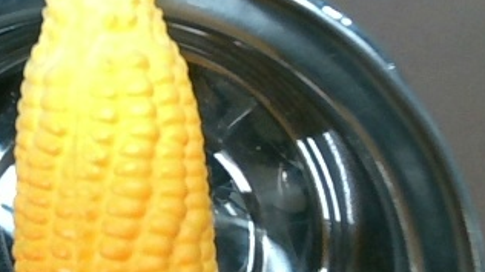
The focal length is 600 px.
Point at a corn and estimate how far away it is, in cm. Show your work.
Pixel: (112, 249)
Edge pixels: (14, 215), (209, 215)
Size in the image = 209 - 14 = 195 px
True size ≈ 4.2 cm
Depth = focal length * true size / size in the image = 600 * 4.2 / 195 = 12.9 cm
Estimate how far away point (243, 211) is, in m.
0.254
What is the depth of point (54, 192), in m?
0.124
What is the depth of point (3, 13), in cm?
15.3
